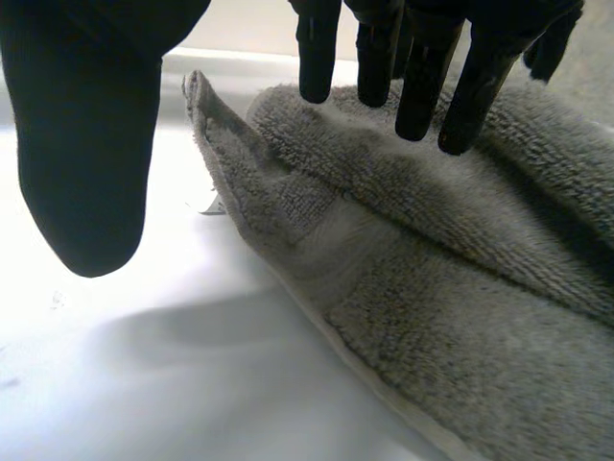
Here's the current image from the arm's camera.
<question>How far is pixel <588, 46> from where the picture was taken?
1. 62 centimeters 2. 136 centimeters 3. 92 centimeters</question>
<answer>1</answer>
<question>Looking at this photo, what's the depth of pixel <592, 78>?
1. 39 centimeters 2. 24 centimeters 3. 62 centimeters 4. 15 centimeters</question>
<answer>3</answer>
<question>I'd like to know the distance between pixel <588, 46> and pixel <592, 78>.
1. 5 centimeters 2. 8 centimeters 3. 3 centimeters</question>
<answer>1</answer>
